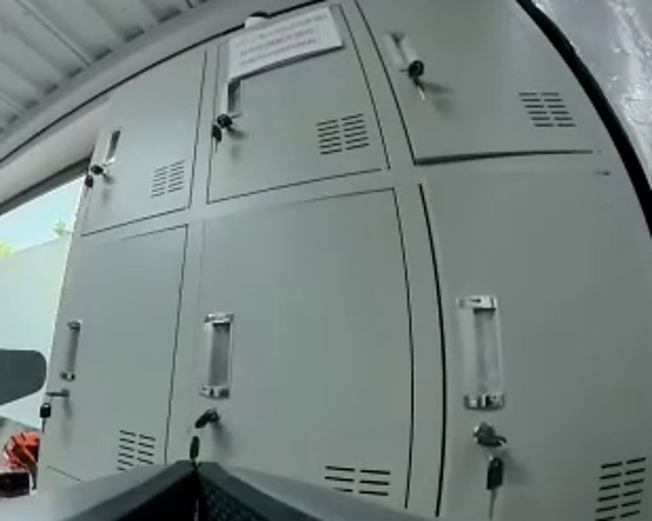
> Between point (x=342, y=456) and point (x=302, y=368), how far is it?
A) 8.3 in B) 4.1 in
B)
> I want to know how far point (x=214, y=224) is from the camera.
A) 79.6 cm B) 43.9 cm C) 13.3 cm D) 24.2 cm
B)
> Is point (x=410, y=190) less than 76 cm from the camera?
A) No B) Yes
B)
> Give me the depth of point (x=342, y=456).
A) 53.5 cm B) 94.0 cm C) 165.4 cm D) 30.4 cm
D)
